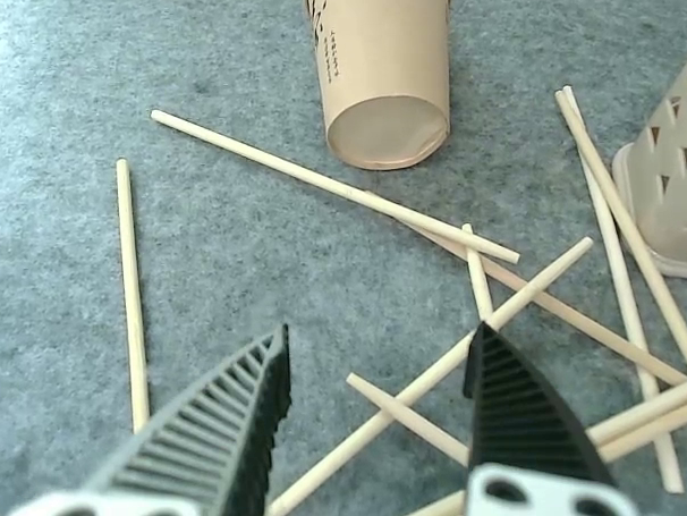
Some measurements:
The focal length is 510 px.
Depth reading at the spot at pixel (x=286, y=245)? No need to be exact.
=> roughly 0.20 meters
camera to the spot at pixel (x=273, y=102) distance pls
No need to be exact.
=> roughly 0.22 meters
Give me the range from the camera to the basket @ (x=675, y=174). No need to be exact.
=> roughly 0.18 meters
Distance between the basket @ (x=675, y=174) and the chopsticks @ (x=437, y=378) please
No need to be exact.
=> roughly 0.11 meters
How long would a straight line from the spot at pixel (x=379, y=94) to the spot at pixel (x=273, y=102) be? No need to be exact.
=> roughly 0.06 meters
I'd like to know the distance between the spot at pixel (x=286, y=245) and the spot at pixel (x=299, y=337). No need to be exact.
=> roughly 0.04 meters
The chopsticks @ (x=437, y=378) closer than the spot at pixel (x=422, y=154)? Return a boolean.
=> true
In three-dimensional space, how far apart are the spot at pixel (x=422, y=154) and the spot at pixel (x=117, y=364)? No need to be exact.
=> roughly 0.14 meters
